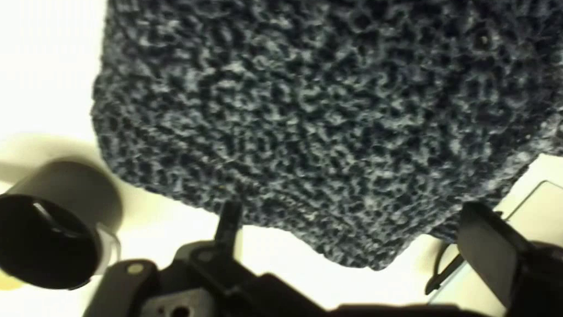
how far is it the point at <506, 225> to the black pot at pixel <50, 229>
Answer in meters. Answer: 0.433 m
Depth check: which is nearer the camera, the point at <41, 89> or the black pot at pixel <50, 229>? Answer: the point at <41, 89>
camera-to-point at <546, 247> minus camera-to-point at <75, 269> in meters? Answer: -0.287 m
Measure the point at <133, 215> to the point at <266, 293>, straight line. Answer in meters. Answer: 0.377 m
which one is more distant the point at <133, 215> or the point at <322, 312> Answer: the point at <133, 215>
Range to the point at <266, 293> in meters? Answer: 0.092 m
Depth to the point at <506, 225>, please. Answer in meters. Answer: 0.130 m
